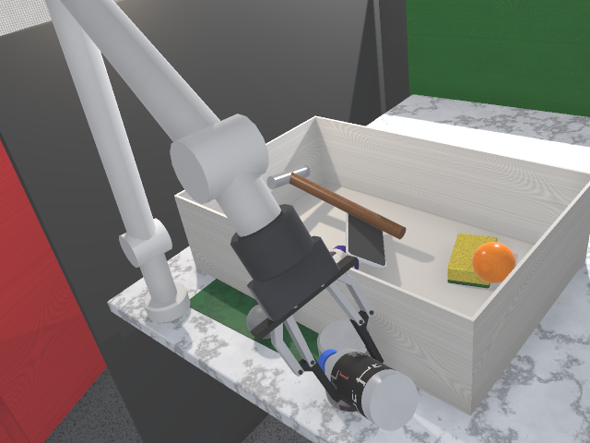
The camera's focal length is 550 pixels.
- What distance separates the hammer seen at (334, 199) from the camera in m?
- approx. 1.089 m
- Guess how far the bottle seen at (371, 388) is from the lens. Give it in m.
- approx. 0.505 m
- between the surface at (548, 342) and the sponge seen at (463, 260) which is further from camera
- the sponge seen at (463, 260)
- When you look at this photo, can you tell me which of the two, the surface at (149, 352) or the phone seen at (364, 242), is positioned farther away from the camera that took it?
- the surface at (149, 352)
- Can you tell me whether the surface at (546, 205) or the surface at (577, 408) is closer to the camera?
- the surface at (577, 408)
- Who's farther from the camera here, the surface at (422, 397) or the surface at (169, 386)?
- the surface at (169, 386)
- Give me the range from the camera to the surface at (81, 65). Give it in m.
- approx. 0.741 m
- How far is it from the bottle seen at (371, 388) over to the surface at (546, 205) in m?
- approx. 0.608 m
